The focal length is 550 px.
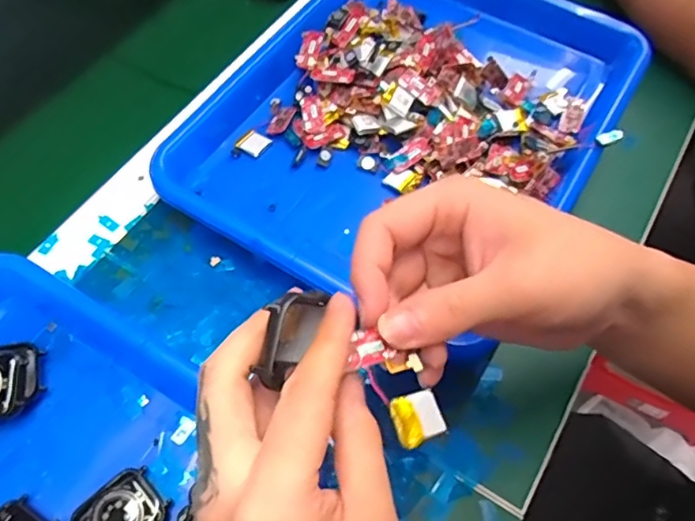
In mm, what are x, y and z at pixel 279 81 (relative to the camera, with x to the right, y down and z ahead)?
(-53, -136, 429)

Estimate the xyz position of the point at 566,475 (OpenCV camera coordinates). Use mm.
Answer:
(187, 185, 472)

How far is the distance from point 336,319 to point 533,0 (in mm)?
393

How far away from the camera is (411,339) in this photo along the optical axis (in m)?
0.22

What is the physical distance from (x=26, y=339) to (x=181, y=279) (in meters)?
0.10

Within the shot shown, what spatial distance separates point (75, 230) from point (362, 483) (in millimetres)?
273

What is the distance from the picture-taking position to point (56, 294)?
0.31 m

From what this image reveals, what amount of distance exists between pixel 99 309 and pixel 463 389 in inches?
8.63

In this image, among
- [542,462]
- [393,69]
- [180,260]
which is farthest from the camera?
[393,69]

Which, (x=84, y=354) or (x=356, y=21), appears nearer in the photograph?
(x=84, y=354)

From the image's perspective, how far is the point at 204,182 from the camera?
0.38 metres

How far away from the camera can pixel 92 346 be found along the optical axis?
31.8cm

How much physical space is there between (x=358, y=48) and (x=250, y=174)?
4.85 inches

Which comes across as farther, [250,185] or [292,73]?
[292,73]

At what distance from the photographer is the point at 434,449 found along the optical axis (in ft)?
1.01

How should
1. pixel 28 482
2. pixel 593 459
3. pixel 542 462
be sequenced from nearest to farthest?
1. pixel 28 482
2. pixel 542 462
3. pixel 593 459

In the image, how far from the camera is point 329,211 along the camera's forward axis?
0.38 metres

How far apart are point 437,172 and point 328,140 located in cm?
8.2

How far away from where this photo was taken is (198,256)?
1.186ft

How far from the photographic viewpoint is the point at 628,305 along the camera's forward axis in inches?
9.86

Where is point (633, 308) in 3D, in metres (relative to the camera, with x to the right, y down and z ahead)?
(0.126, 0.022, 0.252)

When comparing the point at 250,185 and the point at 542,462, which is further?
the point at 250,185

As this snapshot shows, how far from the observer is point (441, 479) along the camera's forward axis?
30.2 cm
